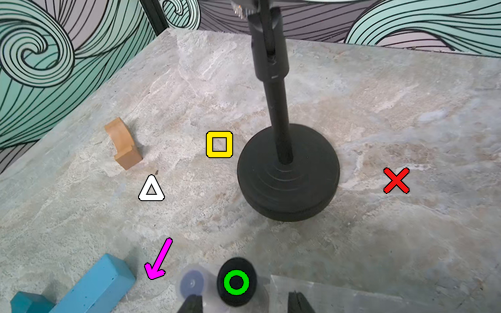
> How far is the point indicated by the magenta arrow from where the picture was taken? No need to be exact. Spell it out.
twenty-one centimetres
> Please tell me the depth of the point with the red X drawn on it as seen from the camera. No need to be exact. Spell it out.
twenty-one centimetres
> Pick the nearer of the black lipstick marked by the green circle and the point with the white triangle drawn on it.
the black lipstick marked by the green circle
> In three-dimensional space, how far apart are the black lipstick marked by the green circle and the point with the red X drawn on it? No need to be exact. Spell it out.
seventeen centimetres
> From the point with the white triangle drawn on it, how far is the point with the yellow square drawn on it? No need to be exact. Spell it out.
nine centimetres
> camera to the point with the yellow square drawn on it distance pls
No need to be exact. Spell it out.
twenty-six centimetres
